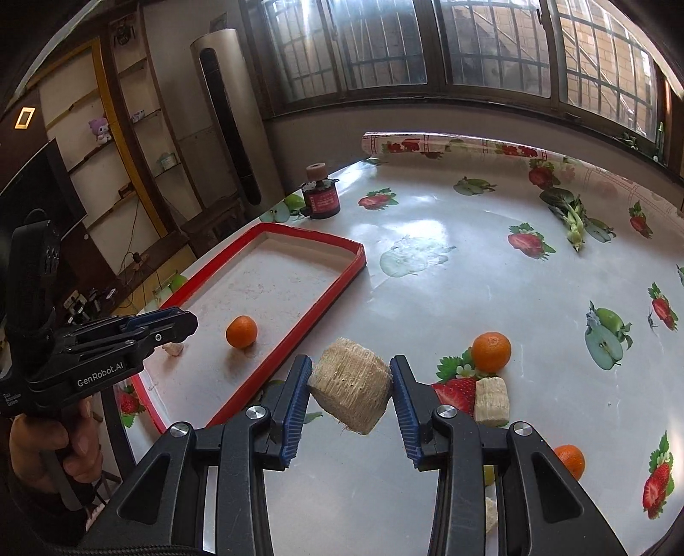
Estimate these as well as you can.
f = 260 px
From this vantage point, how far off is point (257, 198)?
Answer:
approximately 1876 mm
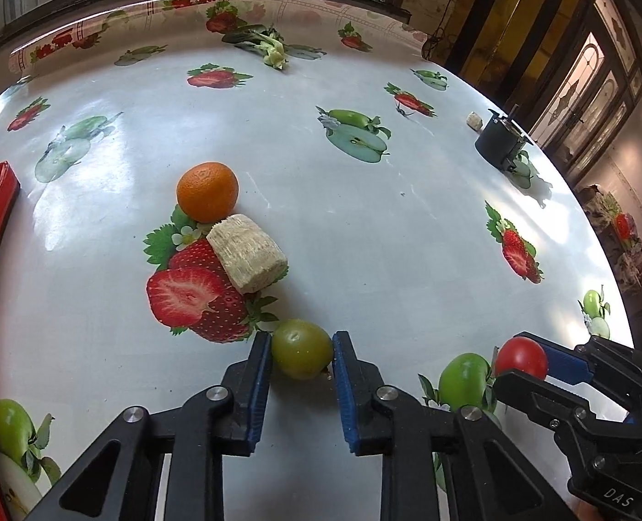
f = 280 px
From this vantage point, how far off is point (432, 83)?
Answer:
approximately 438 mm
